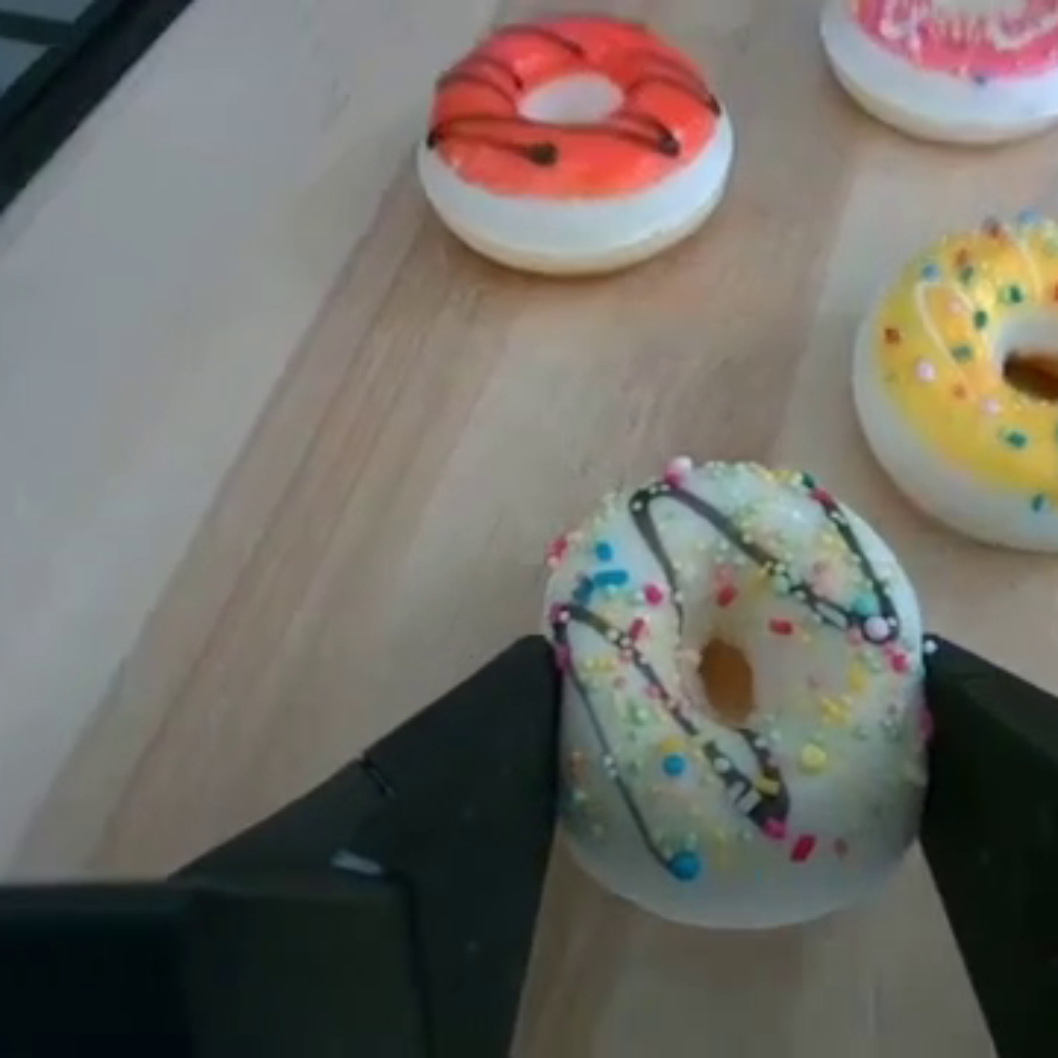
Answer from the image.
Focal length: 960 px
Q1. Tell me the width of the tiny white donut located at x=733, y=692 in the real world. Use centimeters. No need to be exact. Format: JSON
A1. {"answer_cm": 4}

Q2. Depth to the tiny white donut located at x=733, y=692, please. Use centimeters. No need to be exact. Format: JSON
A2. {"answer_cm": 10}

